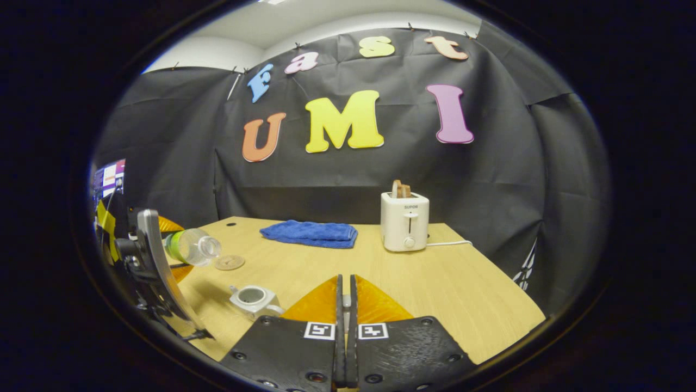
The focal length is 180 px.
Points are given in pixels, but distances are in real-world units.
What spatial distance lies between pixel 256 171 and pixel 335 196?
0.492m

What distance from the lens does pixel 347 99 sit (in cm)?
65.6

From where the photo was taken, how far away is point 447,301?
21.7 cm

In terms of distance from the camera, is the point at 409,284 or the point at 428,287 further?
the point at 409,284

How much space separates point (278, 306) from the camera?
195 mm

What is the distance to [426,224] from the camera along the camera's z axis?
0.432 m

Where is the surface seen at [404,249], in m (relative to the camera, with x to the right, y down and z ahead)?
(0.151, 0.151, 0.444)

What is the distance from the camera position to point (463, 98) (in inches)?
18.33

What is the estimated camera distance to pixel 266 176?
2.685ft

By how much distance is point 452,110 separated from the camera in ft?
1.612

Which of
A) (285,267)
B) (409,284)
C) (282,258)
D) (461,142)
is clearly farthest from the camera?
(461,142)

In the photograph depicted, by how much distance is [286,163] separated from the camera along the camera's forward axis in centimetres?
78.0

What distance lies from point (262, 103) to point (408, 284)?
121.3 centimetres

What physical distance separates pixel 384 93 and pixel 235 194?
1.029m

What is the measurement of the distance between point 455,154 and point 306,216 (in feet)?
2.323

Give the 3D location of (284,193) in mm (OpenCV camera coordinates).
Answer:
(-316, -42, 792)

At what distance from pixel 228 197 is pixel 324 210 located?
2.353 feet

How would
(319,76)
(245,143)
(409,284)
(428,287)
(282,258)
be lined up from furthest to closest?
(245,143) → (319,76) → (282,258) → (409,284) → (428,287)

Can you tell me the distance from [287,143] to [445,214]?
31.91 inches

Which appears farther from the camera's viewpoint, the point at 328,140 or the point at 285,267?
the point at 328,140

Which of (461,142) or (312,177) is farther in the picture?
(312,177)

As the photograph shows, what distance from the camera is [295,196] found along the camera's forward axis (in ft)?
2.559

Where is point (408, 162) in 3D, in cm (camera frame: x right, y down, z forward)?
(22.3, -16.5, 61.7)
